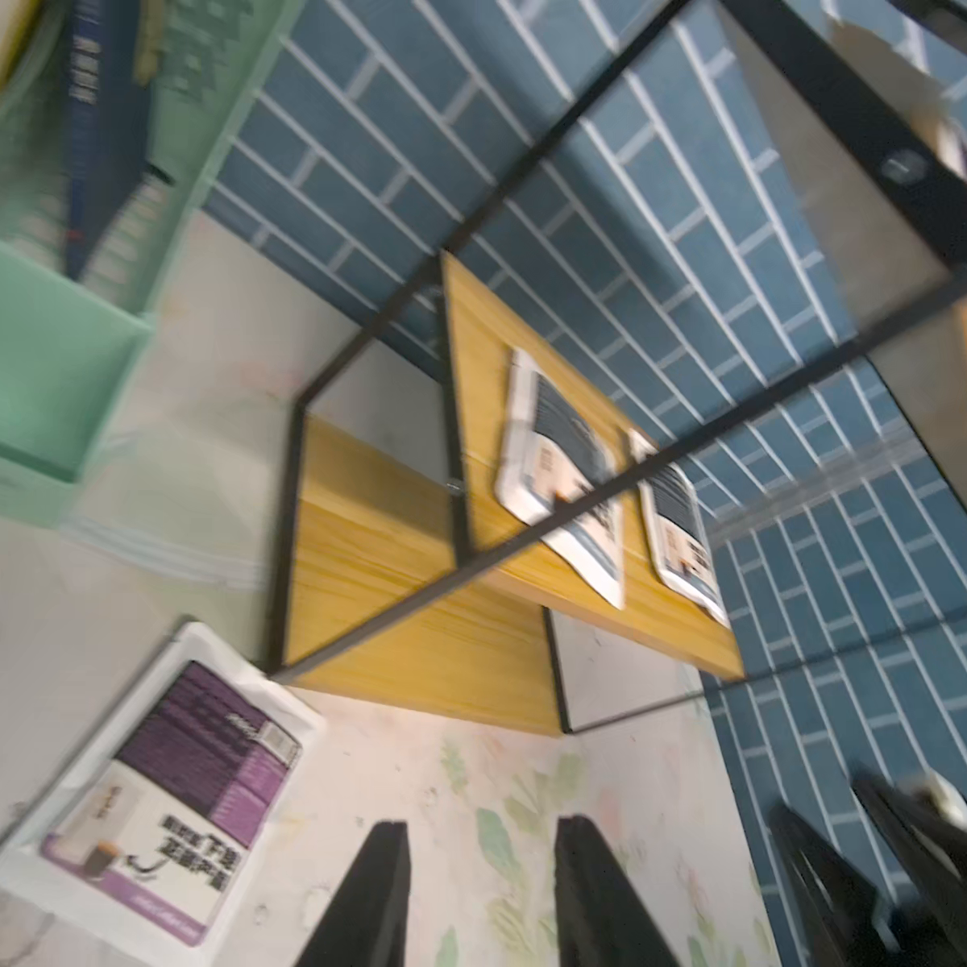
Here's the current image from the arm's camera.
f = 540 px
To come at the purple pouch from its side facing the gripper, should you approach it from its right or left, in the camera's view?
A) right
B) left
=> A
Would the horizontal pixel coordinate of the centre be smaller than that of the purple pouch?
A) yes
B) no
=> B
